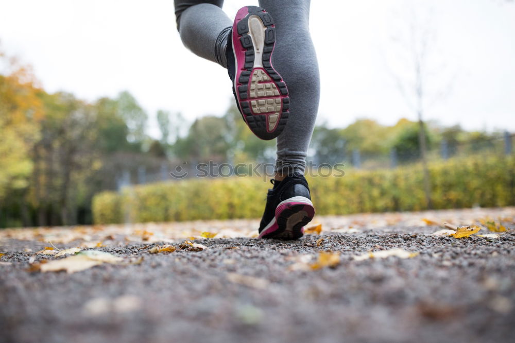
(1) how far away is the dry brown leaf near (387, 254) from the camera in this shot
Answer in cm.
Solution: 83.7
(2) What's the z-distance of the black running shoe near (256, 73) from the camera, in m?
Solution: 0.933
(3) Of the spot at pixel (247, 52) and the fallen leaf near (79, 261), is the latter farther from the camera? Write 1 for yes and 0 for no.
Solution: 0
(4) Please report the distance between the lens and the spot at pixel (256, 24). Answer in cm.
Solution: 94.2
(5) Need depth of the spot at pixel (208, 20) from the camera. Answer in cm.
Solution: 107.3
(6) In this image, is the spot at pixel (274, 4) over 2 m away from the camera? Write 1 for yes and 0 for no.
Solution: 0
